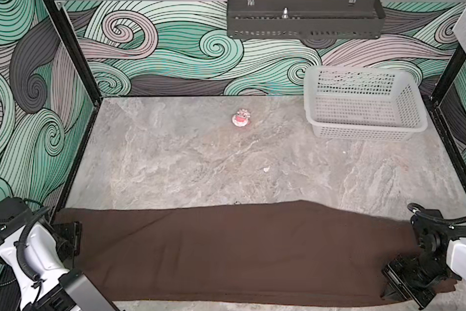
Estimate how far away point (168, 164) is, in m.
1.07
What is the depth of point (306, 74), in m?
1.19
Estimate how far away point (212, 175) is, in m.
1.04
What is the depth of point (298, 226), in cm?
92.6
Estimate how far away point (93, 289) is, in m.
0.43
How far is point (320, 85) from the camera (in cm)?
124.2
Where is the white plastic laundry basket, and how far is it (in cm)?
(342, 102), 123.0 cm
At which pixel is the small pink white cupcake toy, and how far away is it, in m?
(242, 119), 1.147 m
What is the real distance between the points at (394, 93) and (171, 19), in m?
0.77
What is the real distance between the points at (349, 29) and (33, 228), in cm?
82.8
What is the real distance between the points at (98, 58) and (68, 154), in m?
0.32
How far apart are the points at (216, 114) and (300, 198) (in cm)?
41.3
